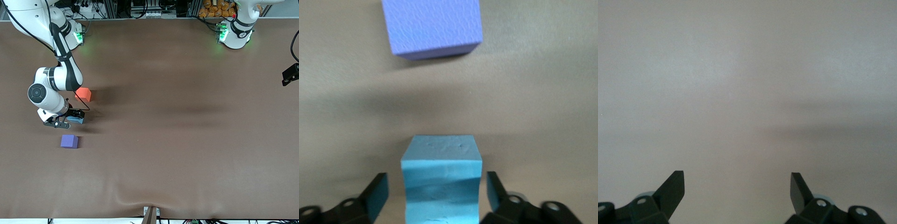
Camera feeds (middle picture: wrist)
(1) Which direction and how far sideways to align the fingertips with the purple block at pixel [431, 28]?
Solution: Left by 0.001 m
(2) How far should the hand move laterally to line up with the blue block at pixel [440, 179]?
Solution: Right by 0.004 m
